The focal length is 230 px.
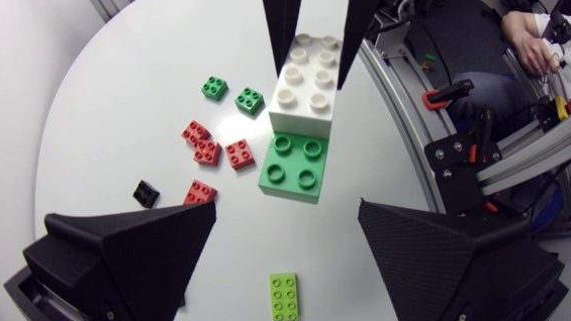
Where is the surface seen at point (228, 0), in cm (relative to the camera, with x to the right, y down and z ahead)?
(-14.2, -39.4, 45.6)

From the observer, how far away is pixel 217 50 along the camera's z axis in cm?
39.5

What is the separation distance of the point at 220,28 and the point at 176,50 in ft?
0.350

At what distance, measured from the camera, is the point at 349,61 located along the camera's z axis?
0.110 meters

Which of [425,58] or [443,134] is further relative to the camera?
[425,58]

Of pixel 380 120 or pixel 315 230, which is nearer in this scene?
pixel 315 230

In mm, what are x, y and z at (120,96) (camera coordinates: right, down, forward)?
(-352, -131, 383)

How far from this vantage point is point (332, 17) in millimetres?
410

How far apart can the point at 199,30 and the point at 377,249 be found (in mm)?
518

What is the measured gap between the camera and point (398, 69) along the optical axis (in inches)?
12.29

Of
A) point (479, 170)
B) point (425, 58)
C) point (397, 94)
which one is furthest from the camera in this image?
point (425, 58)

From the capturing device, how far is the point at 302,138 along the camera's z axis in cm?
11.9

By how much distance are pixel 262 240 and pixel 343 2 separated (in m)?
0.516

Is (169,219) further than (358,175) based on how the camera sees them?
No

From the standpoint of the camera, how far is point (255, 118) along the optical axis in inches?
13.44

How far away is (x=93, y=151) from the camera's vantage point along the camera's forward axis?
346mm

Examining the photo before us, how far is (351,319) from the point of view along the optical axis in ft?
0.797

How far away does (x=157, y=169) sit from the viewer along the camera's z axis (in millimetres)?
326

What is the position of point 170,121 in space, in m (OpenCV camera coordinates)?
(-0.195, -0.064, 0.351)

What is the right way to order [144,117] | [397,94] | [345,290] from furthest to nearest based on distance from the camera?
[144,117], [397,94], [345,290]

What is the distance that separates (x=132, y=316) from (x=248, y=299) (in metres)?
0.258

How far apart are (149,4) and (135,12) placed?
51mm

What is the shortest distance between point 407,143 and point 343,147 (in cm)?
9.9
